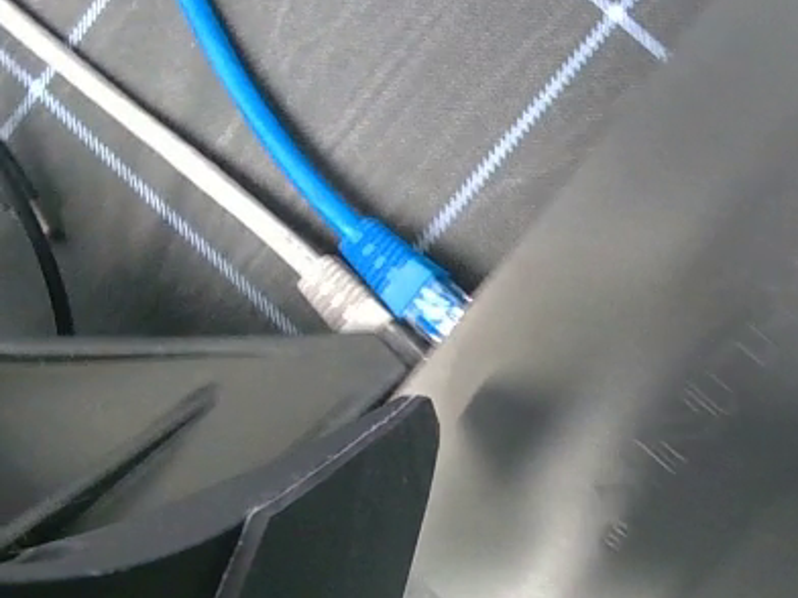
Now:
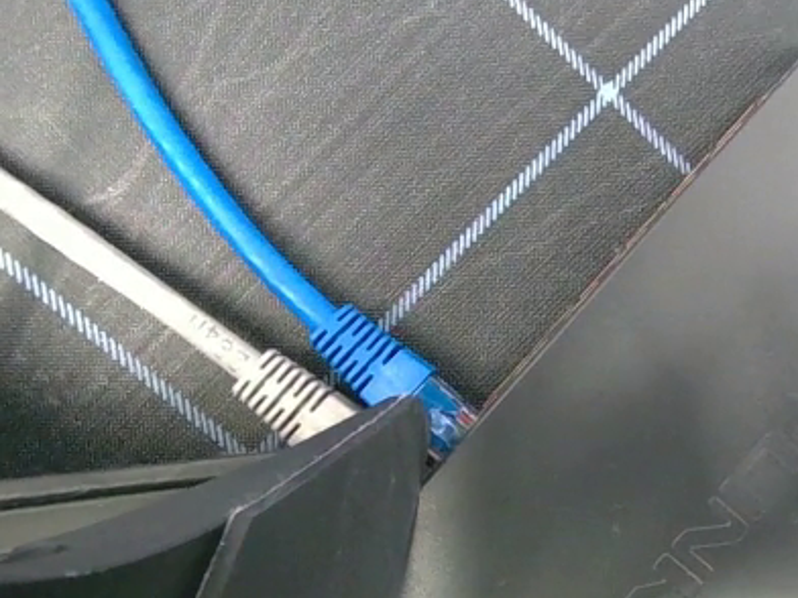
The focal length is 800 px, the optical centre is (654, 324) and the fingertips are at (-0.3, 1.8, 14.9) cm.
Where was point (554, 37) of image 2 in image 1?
out of view
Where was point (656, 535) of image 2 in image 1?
[623, 422]
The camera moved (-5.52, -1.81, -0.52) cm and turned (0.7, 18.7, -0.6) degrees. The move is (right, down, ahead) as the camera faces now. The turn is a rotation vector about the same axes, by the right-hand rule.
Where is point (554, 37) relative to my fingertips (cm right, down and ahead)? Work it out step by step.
Same point in image 1: out of view, so can't triangulate
Estimated depth ≈ 17.1 cm
Right of the camera = (x − centre x) × depth ÷ focal length = (554 − 654) × 17.1 ÷ 800 = -2.1 cm
Down from the camera = (y − centre y) × depth ÷ focal length = (37 − 324) × 17.1 ÷ 800 = -6.1 cm
From the fingertips = (right, down, depth) − fingertips = (-2.1, -6.1, 17.1) − (-0.3, 1.8, 14.9) = (-1.8, -7.9, 2.2) cm
Between the fingers? no
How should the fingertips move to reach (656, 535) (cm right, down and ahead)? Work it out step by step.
Same point in image 1: (623, 422)
Lens distortion: small
Without the rotation = (623, 422) rotated by (-0.7, -18.7, 0.6) degrees = (347, 437)
Disparity in x = 347 − 656 = -309 px
Pixels from centre = 347 − 654 = -307 px
Depth = (focal length × move right − pixels from centre × move ahead) ÷ disparity = (800 × (-5.52) − (-307) × (-0.52)) ÷ (-309) = (-4416 − 159.64) ÷ (-309) = -4575.64 ÷ (-309) = 14.8 cm
Right of the camera = (x − centre x) × depth ÷ focal length = (656 − 654) × 14.8 ÷ 800 = 0.0 cm
Down from the camera = (y − centre y) × depth ÷ focal length = (535 − 324) × 14.8 ÷ 800 = 3.9 cm
From the fingertips = (right, down, depth) − fingertips = (0.0, 3.9, 14.8) − (-0.3, 1.8, 14.9) = (0.3, 2.1, -0.1) cm
Between the fingers? maybe
